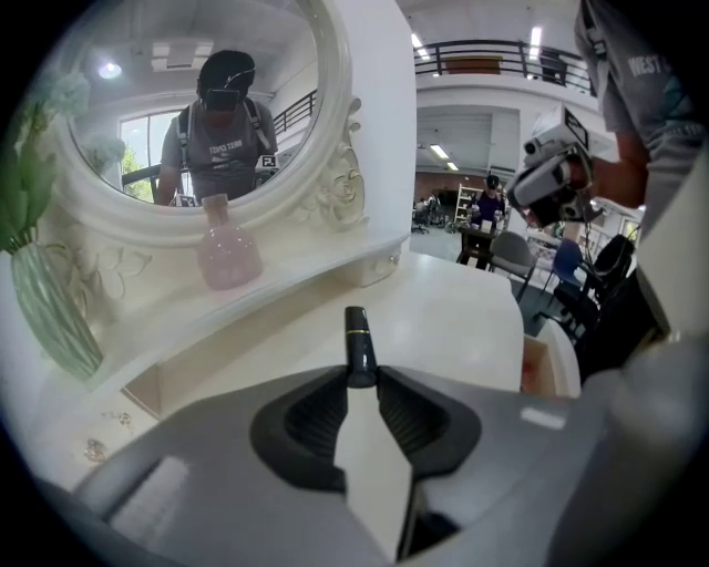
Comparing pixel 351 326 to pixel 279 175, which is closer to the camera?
pixel 351 326

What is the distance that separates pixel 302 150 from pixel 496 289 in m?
0.53

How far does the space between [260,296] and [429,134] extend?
15.808ft

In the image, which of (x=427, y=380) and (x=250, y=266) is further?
(x=250, y=266)

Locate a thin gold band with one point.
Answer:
(358, 331)

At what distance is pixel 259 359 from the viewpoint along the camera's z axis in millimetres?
194

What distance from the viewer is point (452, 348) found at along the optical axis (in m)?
0.21

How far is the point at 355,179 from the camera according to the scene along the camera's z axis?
0.37 meters

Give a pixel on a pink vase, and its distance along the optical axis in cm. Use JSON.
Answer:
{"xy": [227, 253], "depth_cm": 16.5}

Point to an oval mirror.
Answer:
[201, 111]

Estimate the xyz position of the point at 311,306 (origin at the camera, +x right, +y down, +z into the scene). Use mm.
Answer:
(-87, 43, 297)

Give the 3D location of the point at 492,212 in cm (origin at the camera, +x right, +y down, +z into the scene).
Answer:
(198.6, -105.8, 198.8)

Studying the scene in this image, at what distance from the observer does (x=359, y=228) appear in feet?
1.43

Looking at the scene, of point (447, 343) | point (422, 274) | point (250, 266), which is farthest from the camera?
point (422, 274)

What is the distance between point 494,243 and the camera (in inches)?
52.80

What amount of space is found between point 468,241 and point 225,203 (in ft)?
8.33

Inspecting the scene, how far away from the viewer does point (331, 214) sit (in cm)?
35.5

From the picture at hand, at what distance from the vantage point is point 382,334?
239 mm

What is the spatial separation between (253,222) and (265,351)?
0.19 metres

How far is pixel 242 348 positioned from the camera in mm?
206
